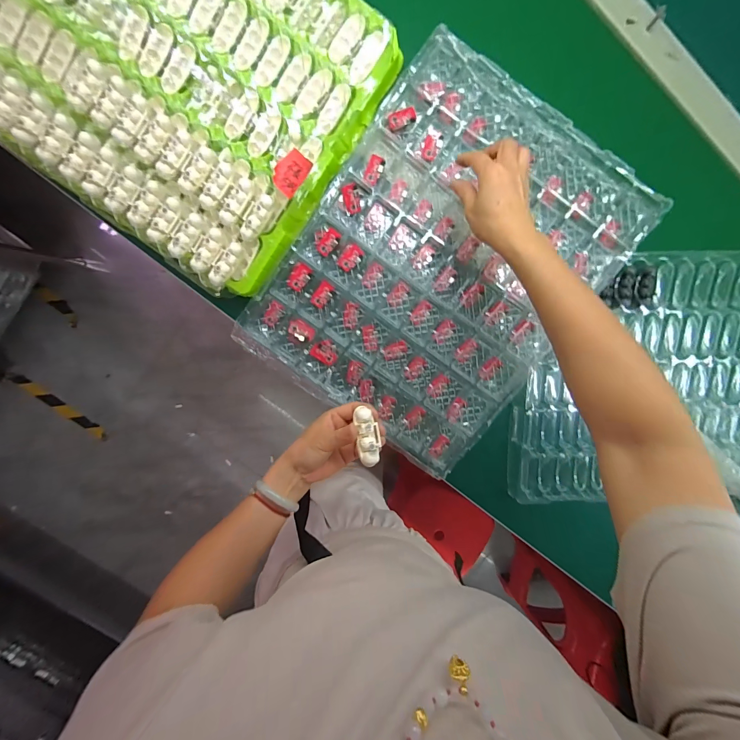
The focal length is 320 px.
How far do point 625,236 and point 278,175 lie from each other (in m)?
0.463

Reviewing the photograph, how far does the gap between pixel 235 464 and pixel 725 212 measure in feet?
5.173

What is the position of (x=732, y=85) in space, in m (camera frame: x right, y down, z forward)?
(0.615, -0.481, 0.547)

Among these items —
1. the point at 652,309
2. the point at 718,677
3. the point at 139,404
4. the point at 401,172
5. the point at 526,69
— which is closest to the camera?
the point at 718,677

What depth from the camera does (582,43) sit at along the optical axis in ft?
1.560

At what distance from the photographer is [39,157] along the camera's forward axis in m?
0.401

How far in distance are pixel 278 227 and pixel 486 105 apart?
322 millimetres

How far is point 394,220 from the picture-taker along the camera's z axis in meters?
0.452

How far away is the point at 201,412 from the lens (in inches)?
51.88

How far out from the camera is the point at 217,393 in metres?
1.309

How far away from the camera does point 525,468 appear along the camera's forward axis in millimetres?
531

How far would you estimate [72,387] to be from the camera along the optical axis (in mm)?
1249

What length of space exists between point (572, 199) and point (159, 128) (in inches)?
21.15

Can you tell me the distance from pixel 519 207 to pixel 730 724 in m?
0.379

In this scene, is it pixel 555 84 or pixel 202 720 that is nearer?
pixel 202 720

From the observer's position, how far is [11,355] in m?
1.232

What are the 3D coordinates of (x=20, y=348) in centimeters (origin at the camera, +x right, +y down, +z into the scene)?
(-132.7, -8.3, 122.4)

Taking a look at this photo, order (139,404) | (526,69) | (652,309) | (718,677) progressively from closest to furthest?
(718,677) → (652,309) → (526,69) → (139,404)

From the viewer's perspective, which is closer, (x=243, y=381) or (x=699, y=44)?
(x=699, y=44)

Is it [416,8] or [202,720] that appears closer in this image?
[202,720]

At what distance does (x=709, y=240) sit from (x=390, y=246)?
57.4cm

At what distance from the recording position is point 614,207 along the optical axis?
1.420 ft

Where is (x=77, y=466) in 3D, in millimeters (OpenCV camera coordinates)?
(-1140, 377, 1256)
